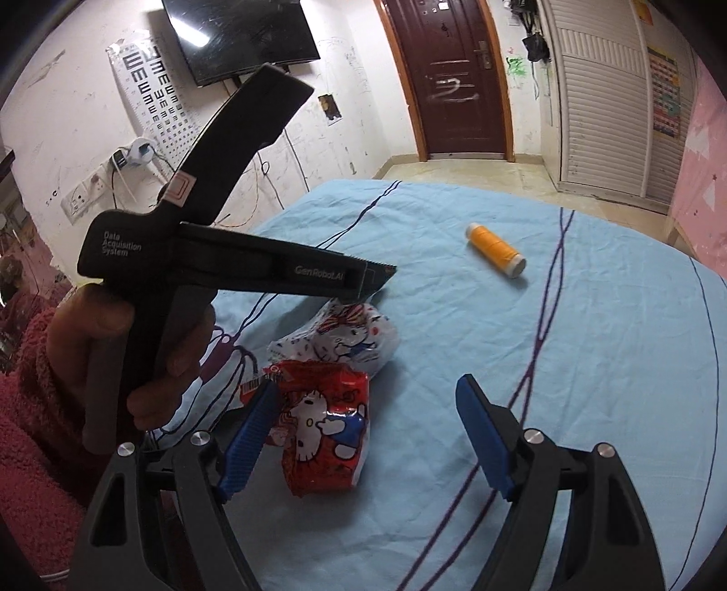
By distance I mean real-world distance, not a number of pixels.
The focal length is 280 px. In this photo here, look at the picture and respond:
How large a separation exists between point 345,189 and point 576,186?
2.03 meters

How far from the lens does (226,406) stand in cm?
16.8

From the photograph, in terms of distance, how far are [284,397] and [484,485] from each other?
101 millimetres

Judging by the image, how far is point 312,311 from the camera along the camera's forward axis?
0.21 m

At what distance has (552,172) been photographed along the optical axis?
1608mm

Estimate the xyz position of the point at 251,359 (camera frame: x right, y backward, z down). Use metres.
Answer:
(-0.084, -0.193, 0.037)

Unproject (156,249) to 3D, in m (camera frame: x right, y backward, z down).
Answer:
(-0.072, -0.075, -0.021)

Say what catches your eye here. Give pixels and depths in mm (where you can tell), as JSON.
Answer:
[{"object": "fuzzy pink sleeve", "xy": [27, 432]}, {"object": "spool", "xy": [495, 250], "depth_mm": 185}, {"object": "red cartoon packet", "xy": [327, 432], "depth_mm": 105}, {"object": "white cartoon packet", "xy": [346, 337], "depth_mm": 147}]

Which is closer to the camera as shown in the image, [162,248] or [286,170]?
[162,248]

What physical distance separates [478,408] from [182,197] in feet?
0.42

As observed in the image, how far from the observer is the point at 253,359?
19.2 centimetres

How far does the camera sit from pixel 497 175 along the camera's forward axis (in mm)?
1856

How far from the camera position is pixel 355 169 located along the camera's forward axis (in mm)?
1898

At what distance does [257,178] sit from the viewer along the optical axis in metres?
1.09

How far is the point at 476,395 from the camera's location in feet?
0.31

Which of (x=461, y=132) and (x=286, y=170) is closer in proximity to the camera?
(x=286, y=170)

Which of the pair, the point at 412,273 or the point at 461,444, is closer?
the point at 461,444

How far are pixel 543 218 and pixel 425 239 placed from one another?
4.72 inches
